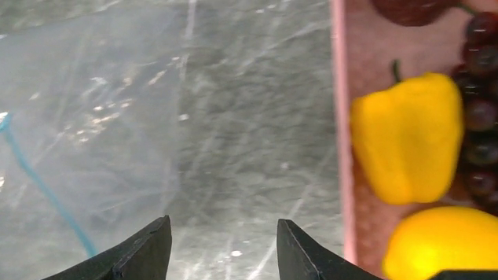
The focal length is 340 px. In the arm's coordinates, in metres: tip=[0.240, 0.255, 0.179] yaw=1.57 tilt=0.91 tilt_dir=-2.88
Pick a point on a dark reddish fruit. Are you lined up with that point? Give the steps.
Dark reddish fruit: pixel (481, 31)
Going straight down, the gripper lands at: (290, 203)
Error right in the image ≈ 0.133 m
Error up in the image ≈ 0.116 m
Image right, in the arm's axes = (cos(yaw), sin(yaw)) = (cos(1.57), sin(1.57)) = (0.001, 1.000)
Image up, in the arm's axes = (-sin(yaw), cos(yaw)) = (-1.000, 0.001)
Move = error right * image right + error up * image up = 0.133 * (0.001, 1.000) + 0.116 * (-1.000, 0.001) = (-0.116, 0.133) m
New position = tip + move = (0.240, 0.255) + (-0.116, 0.133) = (0.124, 0.388) m
Distance to move = sqrt((-0.116)^2 + 0.133^2) = 0.176 m
Lined up (within 0.02 m)? 0.176 >= 0.02, so no
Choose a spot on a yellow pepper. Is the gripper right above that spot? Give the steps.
Yellow pepper: pixel (408, 126)
Going straight down, the gripper lands at: (290, 203)
Error right in the image ≈ 0.088 m
Error up in the image ≈ 0.055 m
Image right, in the arm's axes = (cos(yaw), sin(yaw)) = (cos(1.57), sin(1.57)) = (0.001, 1.000)
Image up, in the arm's axes = (-sin(yaw), cos(yaw)) = (-1.000, 0.001)
Move = error right * image right + error up * image up = 0.088 * (0.001, 1.000) + 0.055 * (-1.000, 0.001) = (-0.055, 0.088) m
New position = tip + move = (0.240, 0.255) + (-0.055, 0.088) = (0.185, 0.343) m
Distance to move = sqrt((-0.055)^2 + 0.088^2) = 0.104 m
Lined up (within 0.02 m)? 0.104 >= 0.02, so no
